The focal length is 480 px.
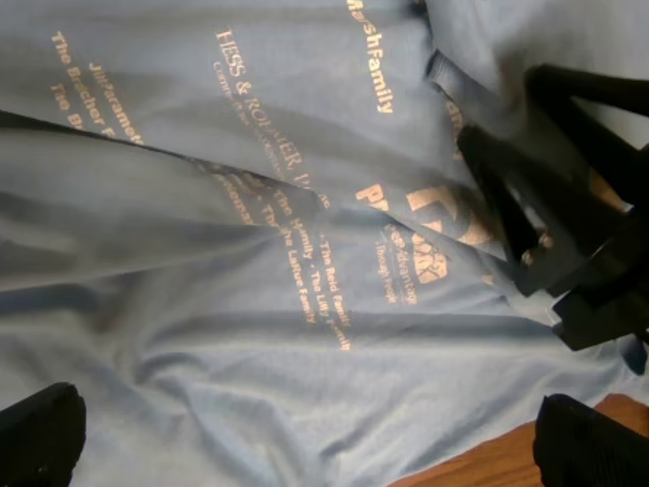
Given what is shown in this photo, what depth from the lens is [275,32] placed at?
0.203m

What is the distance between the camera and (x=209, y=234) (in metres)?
0.226

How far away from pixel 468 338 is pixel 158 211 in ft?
0.630

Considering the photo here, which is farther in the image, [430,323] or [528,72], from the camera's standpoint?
[430,323]

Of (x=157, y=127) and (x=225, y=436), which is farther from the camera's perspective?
(x=225, y=436)

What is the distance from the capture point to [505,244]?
22.1 centimetres

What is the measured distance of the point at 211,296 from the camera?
9.32 inches

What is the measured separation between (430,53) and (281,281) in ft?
0.433

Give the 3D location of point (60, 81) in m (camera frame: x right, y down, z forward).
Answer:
(-0.107, -0.066, 0.188)

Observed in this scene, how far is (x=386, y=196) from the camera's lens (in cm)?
24.2

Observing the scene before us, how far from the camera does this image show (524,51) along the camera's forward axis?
23.3 cm

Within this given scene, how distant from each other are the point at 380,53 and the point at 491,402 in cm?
22.9

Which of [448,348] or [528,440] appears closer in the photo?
[448,348]

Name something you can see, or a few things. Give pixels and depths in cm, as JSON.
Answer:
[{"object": "cloth", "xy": [209, 271], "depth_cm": 23.2}]

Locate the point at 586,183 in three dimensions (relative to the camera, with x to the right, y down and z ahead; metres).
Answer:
(0.129, -0.029, 0.235)

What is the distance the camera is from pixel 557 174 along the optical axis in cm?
18.4

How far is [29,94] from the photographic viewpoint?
18.7 centimetres

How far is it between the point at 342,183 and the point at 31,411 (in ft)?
0.580
